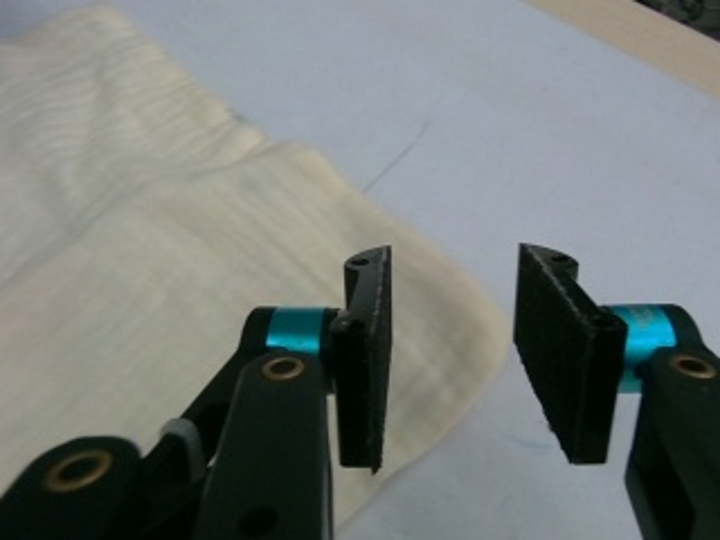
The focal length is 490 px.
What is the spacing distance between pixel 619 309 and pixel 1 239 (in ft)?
0.71

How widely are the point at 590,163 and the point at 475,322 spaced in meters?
0.10

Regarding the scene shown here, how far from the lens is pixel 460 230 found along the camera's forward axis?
195mm

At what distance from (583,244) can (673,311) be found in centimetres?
11.9

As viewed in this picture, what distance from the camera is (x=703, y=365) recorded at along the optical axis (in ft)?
0.22

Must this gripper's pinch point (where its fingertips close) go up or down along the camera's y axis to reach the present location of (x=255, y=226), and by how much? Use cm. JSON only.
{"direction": "up", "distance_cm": 2.6}

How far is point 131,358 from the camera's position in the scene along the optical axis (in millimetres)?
173

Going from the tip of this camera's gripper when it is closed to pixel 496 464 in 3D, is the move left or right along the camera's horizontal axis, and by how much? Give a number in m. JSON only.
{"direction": "right", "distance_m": 0.025}

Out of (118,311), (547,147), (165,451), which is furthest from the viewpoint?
(547,147)

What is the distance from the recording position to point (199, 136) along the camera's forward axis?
218 millimetres

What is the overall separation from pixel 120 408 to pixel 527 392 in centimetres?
13.5

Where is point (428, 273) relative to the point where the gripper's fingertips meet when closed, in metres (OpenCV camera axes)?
(0.008, -0.007, 0.075)

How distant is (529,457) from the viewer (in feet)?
0.50

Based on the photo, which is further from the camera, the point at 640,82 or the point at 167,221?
the point at 640,82

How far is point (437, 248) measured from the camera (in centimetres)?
19.1

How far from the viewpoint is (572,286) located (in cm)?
8.5

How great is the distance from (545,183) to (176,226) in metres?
0.15

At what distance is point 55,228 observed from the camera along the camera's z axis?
199mm

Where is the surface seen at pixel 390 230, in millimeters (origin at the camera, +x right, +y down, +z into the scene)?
(13, -16, 196)

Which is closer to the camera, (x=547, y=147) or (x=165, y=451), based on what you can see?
(x=165, y=451)

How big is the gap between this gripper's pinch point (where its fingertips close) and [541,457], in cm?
7.8

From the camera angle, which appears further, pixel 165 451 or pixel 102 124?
pixel 102 124

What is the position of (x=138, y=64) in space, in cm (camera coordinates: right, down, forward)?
(-10.5, -9.8, 24.2)

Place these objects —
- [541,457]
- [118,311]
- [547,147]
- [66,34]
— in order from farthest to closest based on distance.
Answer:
[66,34] → [547,147] → [118,311] → [541,457]

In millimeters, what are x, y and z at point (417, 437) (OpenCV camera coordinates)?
(19, 55, 158)

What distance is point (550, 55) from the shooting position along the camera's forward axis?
24.3 cm
